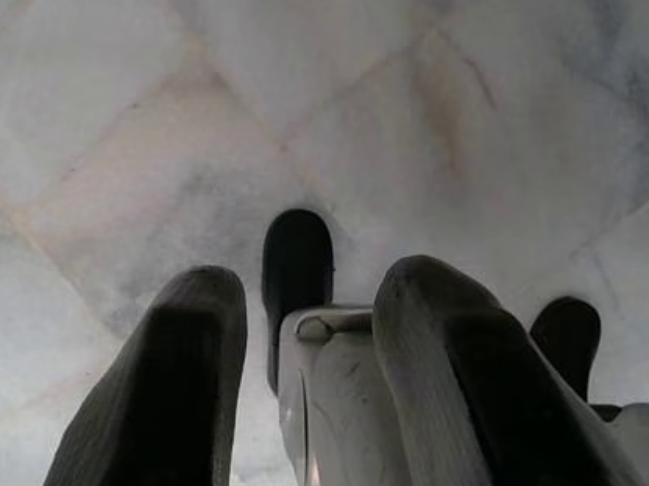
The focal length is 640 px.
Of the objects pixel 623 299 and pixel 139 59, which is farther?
pixel 623 299

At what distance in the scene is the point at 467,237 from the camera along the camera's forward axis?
706 millimetres

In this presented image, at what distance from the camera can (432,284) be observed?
3.53 inches

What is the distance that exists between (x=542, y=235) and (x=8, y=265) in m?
0.57

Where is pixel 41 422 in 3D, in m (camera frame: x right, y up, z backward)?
(-0.302, -0.193, -0.657)

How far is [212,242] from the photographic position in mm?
665

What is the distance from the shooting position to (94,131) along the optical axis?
2.094 feet

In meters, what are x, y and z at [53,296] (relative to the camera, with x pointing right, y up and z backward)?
(-0.283, -0.056, -0.646)

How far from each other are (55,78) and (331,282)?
1.159 feet

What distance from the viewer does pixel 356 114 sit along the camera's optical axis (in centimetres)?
67.6

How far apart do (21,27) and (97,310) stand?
0.30 m

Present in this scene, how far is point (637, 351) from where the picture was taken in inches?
29.46

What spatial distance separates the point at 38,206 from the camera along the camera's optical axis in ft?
2.09

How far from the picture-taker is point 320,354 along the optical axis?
1.041 feet

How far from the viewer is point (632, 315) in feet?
2.44

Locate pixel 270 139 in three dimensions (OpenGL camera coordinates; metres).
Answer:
(-0.057, 0.109, -0.665)

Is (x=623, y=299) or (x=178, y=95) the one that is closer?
(x=178, y=95)

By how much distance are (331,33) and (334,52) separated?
1.9 cm

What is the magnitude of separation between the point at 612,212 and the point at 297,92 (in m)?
0.37

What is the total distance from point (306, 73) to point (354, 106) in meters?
0.06
